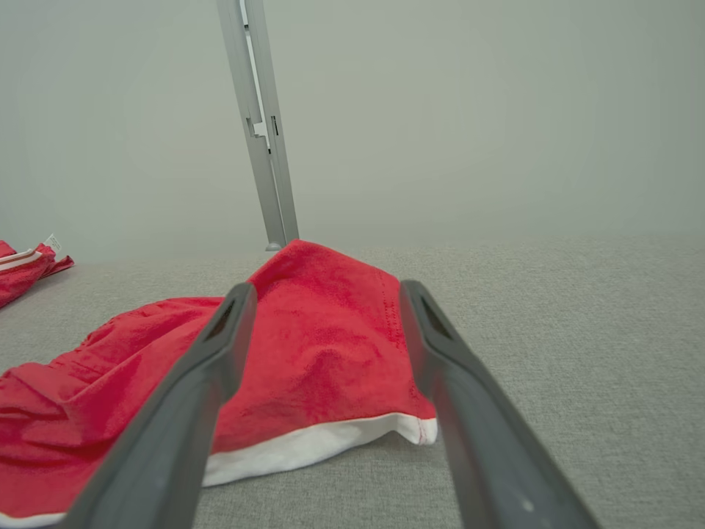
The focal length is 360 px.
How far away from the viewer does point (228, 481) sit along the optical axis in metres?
0.20

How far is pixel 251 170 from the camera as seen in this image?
0.73 meters

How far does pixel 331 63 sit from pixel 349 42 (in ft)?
0.15

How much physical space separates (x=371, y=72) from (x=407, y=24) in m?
0.09

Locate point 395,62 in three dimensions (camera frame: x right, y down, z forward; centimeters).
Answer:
(7.3, -34.3, 62.1)

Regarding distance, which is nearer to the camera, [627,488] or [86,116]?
[627,488]

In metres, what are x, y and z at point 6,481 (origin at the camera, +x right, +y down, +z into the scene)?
(-0.195, 0.123, 0.178)

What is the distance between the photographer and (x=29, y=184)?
76.3 cm

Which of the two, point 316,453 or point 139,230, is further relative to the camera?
point 139,230

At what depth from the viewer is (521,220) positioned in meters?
0.74

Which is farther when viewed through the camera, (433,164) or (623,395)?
(433,164)

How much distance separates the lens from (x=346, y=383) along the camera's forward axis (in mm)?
205

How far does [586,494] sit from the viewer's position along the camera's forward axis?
0.620ft

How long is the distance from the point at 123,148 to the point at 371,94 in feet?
1.72

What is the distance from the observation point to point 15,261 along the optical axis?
1.304 feet

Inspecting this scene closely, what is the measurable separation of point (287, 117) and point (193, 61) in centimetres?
19.9

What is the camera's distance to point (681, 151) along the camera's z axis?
0.66m

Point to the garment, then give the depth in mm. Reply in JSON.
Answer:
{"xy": [87, 397], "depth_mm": 192}
